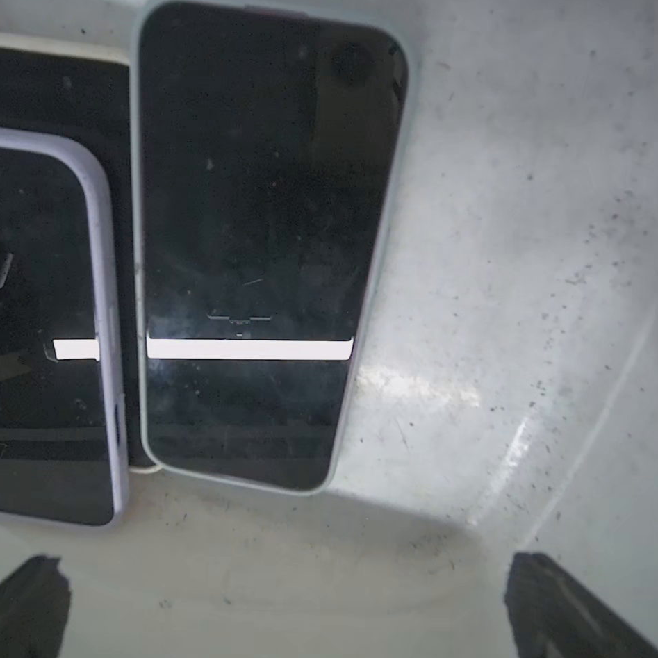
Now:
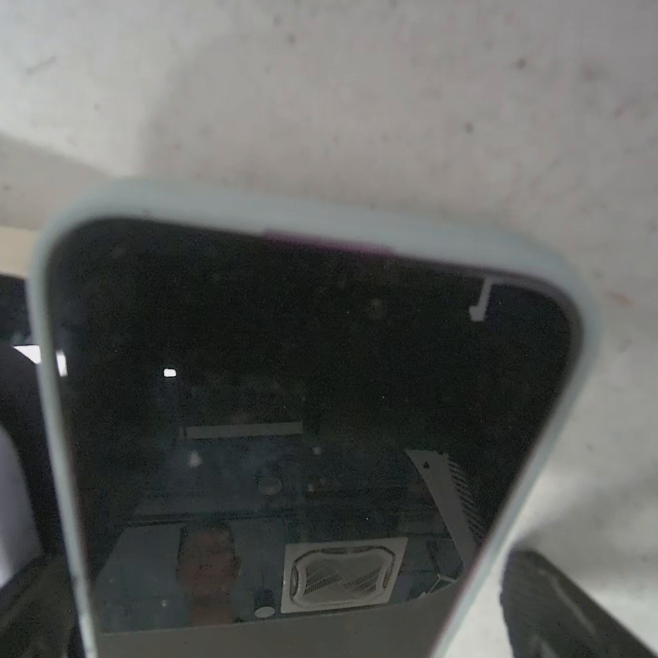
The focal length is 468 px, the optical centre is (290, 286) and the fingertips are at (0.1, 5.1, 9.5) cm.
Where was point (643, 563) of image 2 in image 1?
[489, 264]
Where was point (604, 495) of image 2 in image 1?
[456, 213]
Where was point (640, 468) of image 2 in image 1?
[474, 187]
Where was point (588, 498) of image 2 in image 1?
[448, 217]
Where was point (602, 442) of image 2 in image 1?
[449, 169]
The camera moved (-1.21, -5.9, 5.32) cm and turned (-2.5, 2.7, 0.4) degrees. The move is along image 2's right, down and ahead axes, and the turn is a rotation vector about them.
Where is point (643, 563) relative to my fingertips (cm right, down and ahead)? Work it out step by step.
Same point in image 1: (489, 264)
Lens distortion: small
Corrected for the turn = (489, 264) rotated by (2.5, -2.7, -0.4) degrees = (464, 243)
Disparity in y = 243 − 563 = -320 px
Pixels from centre = 243 − 286 = -43 px
Depth = (focal length × move down − pixels from centre × move ahead) / disparity = (468 × (-5.9) − (-43) × 5.32) / (-320) = (-2761.2 − (-228.76)) / (-320) = -2532.44 / (-320) = 7.9 cm
Right of the camera ≈ 6.0 cm
Down from the camera ≈ 4.4 cm
Offset = (right, down, depth) − fingertips = (6.0, 4.4, 7.9) − (0.1, 5.1, 9.5) = (5.9, -0.7, -1.6) cm
If I closed now, would that point be between the fingertips? no
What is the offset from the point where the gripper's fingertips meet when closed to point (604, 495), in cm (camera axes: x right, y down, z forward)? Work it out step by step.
Same point in image 1: (456, 213)
Lens distortion: small
Corrected for the turn = (456, 213) rotated by (2.5, -2.7, -0.4) degrees = (432, 192)
Disparity in y = 192 − 495 = -303 px
Pixels from centre = 192 − 286 = -94 px
Depth = (focal length × move down − pixels from centre × move ahead) / disparity = (468 × (-5.9) − (-94) × 5.32) / (-303) = (-2761.2 − (-500.08)) / (-303) = -2261.12 / (-303) = 7.5 cm
Right of the camera ≈ 5.0 cm
Down from the camera ≈ 3.1 cm
Offset = (right, down, depth) − fingertips = (5.0, 3.1, 7.5) − (0.1, 5.1, 9.5) = (4.9, -2.0, -2.0) cm
If I closed now, would that point be between the fingertips? no
